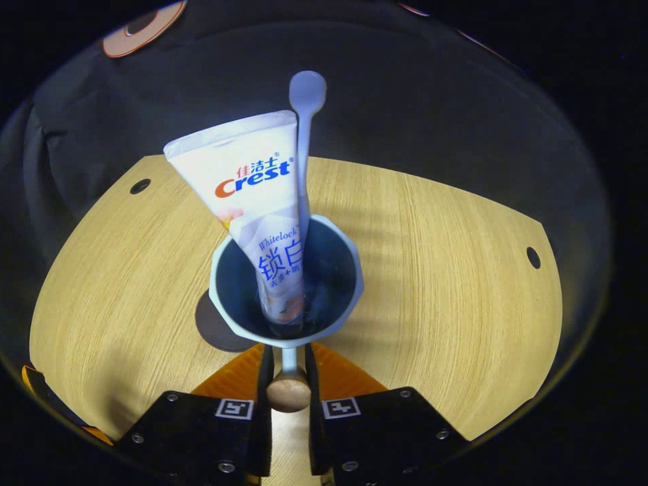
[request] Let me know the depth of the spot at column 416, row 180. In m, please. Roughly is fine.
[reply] about 0.38 m
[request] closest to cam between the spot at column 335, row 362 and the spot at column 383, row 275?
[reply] the spot at column 335, row 362
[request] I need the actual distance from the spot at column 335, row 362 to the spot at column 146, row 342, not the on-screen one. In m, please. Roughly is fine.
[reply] about 0.21 m
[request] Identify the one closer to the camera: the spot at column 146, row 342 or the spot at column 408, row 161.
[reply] the spot at column 146, row 342
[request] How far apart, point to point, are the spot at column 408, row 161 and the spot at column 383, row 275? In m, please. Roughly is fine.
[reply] about 0.25 m
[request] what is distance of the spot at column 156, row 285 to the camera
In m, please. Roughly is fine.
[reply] about 0.21 m
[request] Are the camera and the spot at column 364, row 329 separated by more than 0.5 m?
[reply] nope
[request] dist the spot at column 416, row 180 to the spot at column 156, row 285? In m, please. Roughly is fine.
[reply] about 0.45 m
